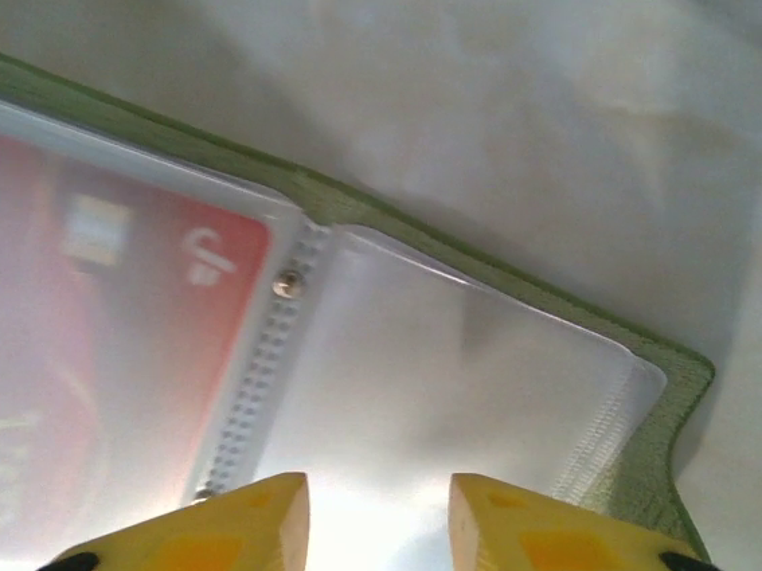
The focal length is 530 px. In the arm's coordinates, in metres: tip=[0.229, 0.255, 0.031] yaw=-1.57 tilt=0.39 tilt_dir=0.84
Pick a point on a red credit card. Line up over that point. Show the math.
Red credit card: at (101, 288)
Going straight down, the gripper lands at: (412, 442)
Gap right in the image: about -0.073 m
Gap up in the image: about 0.032 m
Image right, in the arm's axes = (cos(yaw), sin(yaw)) = (cos(-1.57), sin(-1.57)) = (0.001, -1.000)
Image up, in the arm's axes = (-sin(yaw), cos(yaw)) = (1.000, 0.001)
Move = gap right * image right + gap up * image up = -0.073 * (0.001, -1.000) + 0.032 * (1.000, 0.001) = (0.032, 0.073) m
Goal = tip + move = (0.229, 0.255) + (0.032, 0.073) = (0.261, 0.328) m
Length of the move = sqrt(0.032^2 + 0.073^2) = 0.080 m
Lined up already (within 0.02 m)? 0.080 >= 0.02, so no
